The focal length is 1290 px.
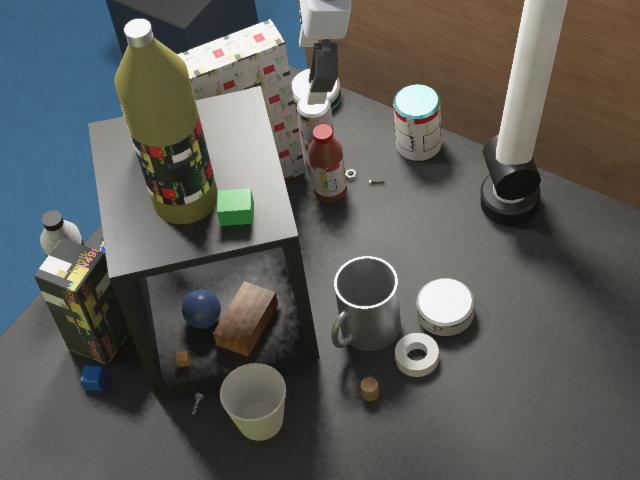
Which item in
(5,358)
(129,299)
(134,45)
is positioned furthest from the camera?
(5,358)

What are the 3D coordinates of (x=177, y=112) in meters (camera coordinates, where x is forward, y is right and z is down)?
(1.534, -0.169, -0.151)

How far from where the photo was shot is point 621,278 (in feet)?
6.36

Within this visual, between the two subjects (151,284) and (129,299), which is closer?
(129,299)

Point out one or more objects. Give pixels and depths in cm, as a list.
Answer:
- can (445, 307): 189.6 cm
- bottle (327, 165): 200.4 cm

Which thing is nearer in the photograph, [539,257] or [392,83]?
[539,257]

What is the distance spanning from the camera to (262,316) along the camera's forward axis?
1902 millimetres

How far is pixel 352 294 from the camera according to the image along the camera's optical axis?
192.5 centimetres

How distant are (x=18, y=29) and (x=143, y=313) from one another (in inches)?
85.85

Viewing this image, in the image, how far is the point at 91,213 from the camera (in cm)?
334.1

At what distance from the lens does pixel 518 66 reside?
5.847 feet

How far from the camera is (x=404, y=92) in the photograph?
6.747 feet

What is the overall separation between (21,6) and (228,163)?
2308 mm

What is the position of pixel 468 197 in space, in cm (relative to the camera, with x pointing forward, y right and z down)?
(205.8, 23.7, -6.8)

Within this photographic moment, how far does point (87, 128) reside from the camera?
11.554 ft

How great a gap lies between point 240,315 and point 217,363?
7.8 centimetres

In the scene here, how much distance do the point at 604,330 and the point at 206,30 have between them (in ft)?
5.86

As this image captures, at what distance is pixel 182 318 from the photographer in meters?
1.95
